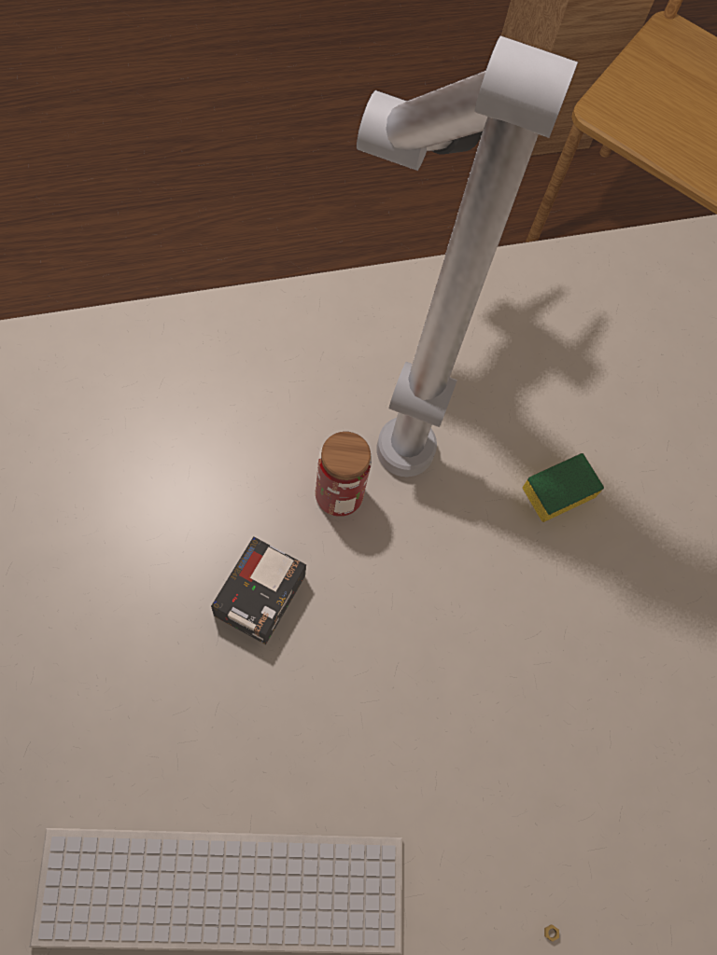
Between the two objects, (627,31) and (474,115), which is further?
(627,31)

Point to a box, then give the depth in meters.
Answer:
(259, 589), 1.227 meters

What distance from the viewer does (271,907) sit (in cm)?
112.7

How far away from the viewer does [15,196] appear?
7.816ft

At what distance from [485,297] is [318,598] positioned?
55.2 centimetres

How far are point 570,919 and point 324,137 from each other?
202.5 cm

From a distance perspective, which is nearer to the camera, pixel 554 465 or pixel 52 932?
pixel 52 932

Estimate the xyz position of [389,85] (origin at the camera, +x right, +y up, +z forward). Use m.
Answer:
(0.086, 1.085, 2.614)

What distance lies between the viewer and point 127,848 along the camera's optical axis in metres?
1.138

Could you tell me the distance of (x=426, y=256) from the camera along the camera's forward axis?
7.921 ft

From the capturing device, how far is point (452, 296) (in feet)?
3.344

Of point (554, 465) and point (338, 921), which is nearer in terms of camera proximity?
point (338, 921)

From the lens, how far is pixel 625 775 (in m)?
1.234

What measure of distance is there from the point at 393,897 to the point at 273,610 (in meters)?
0.377

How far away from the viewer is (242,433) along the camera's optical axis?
1370 millimetres

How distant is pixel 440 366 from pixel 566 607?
16.22 inches

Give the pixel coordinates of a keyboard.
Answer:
[218, 892]

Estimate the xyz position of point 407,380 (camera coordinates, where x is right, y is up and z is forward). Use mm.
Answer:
(61, 122, 1180)

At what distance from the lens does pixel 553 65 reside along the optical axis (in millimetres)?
793
